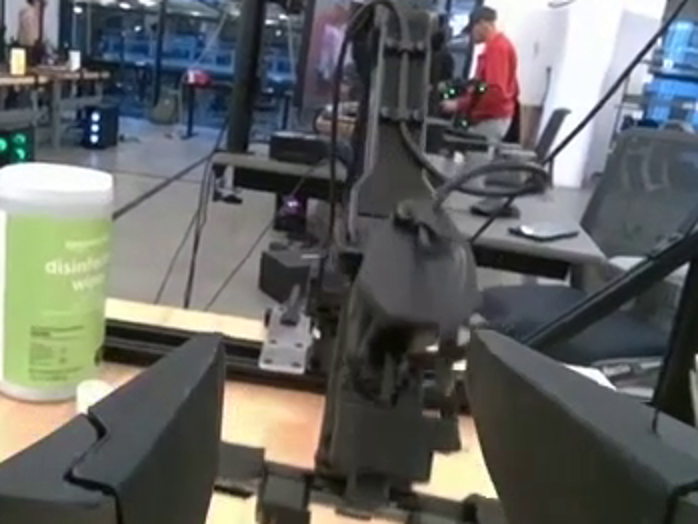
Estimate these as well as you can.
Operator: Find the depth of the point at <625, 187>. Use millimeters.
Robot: It's about 2146 millimeters away.
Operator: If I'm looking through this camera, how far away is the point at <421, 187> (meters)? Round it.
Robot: About 0.45 meters from the camera.
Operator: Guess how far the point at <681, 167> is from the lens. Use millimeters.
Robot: The camera is 2033 millimeters from the point at <681, 167>.
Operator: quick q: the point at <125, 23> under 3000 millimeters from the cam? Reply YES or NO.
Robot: NO
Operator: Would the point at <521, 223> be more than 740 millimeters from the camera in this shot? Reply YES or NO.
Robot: YES
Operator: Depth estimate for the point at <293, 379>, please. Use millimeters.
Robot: About 699 millimeters.
